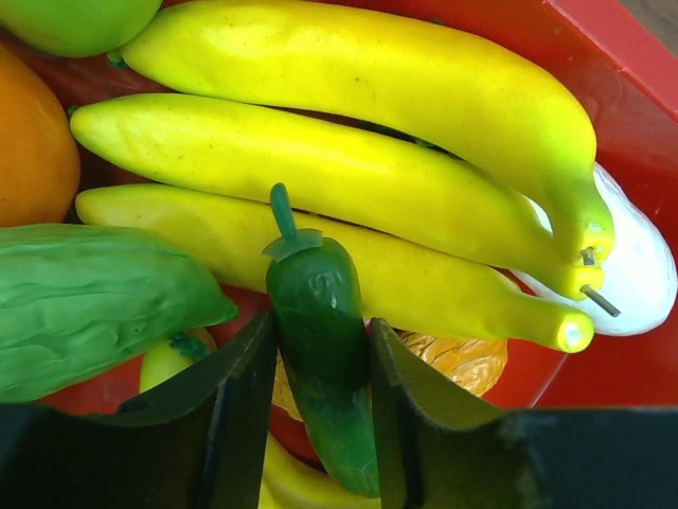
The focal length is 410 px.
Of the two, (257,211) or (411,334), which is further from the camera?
(411,334)

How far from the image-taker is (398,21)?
0.135 metres

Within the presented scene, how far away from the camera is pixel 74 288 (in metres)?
0.097

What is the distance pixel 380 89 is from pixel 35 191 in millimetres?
110

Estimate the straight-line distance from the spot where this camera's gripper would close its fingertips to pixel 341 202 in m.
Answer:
0.045

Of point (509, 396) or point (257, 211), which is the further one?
point (509, 396)

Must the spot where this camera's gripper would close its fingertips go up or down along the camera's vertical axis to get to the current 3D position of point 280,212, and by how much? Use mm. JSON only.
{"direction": "up", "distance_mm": 38}

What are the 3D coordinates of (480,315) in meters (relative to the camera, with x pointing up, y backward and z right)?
(-0.019, -0.140, 0.046)

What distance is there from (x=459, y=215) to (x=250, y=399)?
0.089 metres

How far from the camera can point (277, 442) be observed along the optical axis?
0.203 meters

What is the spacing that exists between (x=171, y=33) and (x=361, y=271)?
10.3cm

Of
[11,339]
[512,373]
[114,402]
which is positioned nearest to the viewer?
[11,339]

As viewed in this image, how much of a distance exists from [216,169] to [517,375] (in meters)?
0.200

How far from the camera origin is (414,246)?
15.7 cm

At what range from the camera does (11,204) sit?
11.3 centimetres

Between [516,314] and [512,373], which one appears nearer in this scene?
[516,314]

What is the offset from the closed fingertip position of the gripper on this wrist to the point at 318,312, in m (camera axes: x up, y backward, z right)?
(0.008, 0.022, 0.000)

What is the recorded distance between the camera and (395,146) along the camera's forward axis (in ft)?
0.482

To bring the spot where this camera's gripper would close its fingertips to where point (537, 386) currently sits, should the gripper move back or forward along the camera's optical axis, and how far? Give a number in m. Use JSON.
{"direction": "forward", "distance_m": 0.095}

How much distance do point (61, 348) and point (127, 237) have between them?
3.2cm

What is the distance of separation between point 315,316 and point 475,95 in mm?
83

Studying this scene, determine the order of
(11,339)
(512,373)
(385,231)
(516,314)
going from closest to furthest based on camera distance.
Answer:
(11,339) → (516,314) → (385,231) → (512,373)

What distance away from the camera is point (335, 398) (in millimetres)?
141

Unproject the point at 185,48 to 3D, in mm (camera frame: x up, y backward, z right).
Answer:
(69, -135, -53)

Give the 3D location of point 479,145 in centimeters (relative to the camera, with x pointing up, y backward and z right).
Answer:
(3.6, -13.2, 4.3)

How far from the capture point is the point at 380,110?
0.465 feet

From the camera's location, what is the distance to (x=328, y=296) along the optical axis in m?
0.125
